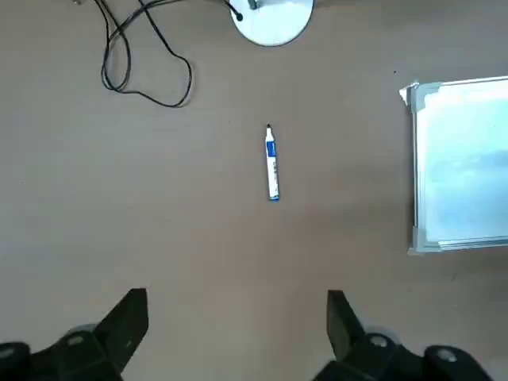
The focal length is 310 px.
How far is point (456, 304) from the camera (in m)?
0.582
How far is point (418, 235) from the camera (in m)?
0.552
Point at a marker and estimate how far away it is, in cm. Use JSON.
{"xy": [268, 140], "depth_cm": 54.4}
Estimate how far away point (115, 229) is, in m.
0.594
